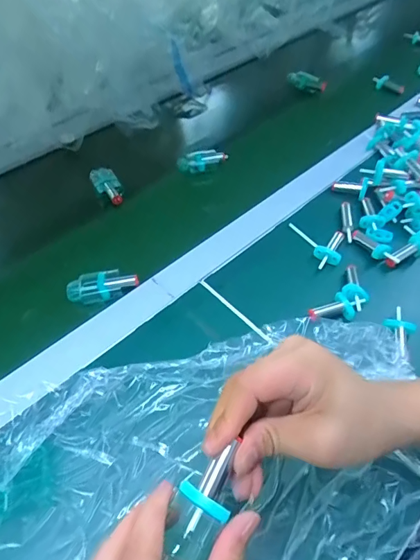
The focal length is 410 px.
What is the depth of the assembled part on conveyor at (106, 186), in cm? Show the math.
Edges: (97, 168), (118, 205)
Physical span ≈ 5.9 cm
Span in pixels = √((118 − 97)² + (205 − 168)²) = 43 px
Depth = focal length × physical span ÷ span in pixels = 410 × 5.9 ÷ 43 = 56.3 cm
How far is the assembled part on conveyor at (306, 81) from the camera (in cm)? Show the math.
Edges: (287, 76), (325, 88)
Physical span ≈ 7.2 cm
Span in pixels = √((325 − 287)² + (88 − 76)²) = 40 px
Depth = focal length × physical span ÷ span in pixels = 410 × 7.2 ÷ 40 = 73.8 cm
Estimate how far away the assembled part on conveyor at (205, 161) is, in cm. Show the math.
Edges: (177, 163), (227, 158)
Physical span ≈ 7.4 cm
Span in pixels = √((227 − 177)² + (163 − 158)²) = 50 px
Depth = focal length × physical span ÷ span in pixels = 410 × 7.4 ÷ 50 = 60.7 cm
